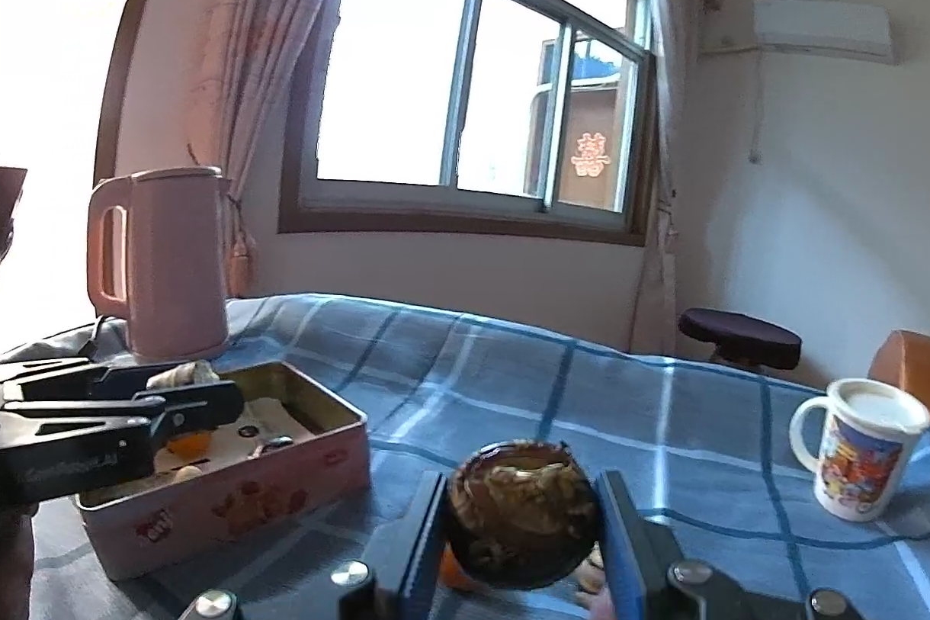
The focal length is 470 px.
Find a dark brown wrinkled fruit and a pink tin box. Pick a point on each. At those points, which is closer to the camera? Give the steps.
Dark brown wrinkled fruit: at (524, 509), depth ≈ 10.4 cm
Pink tin box: at (139, 534), depth ≈ 17.3 cm
Comparison: 10.4 < 17.3
Closer: dark brown wrinkled fruit
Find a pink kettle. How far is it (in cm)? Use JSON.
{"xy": [169, 296], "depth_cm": 41.8}
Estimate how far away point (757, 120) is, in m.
2.077
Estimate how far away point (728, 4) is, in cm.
194.3
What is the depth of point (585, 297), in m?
2.201
